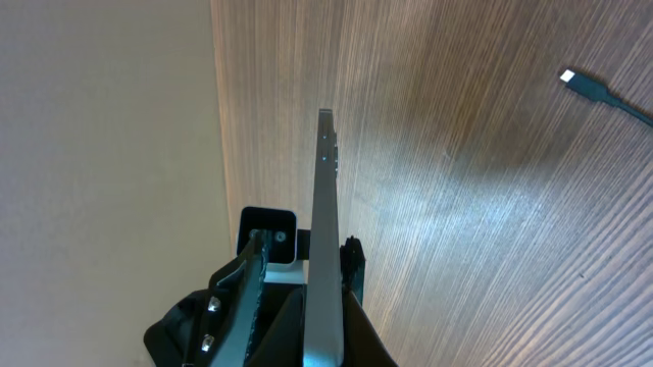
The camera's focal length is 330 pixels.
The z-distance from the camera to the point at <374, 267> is 46.8 centimeters.
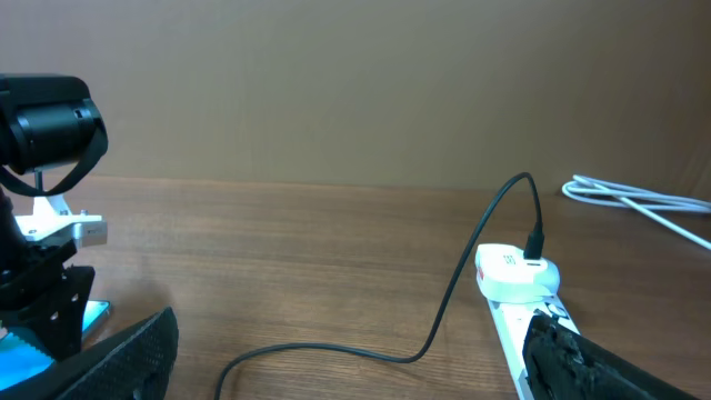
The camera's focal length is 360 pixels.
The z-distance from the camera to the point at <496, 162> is 60.5 centimeters.
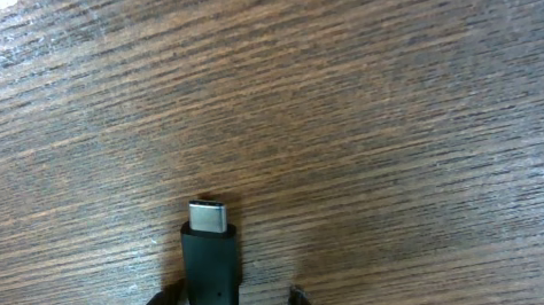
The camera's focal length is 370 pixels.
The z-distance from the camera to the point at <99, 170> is 7.7 centimeters.
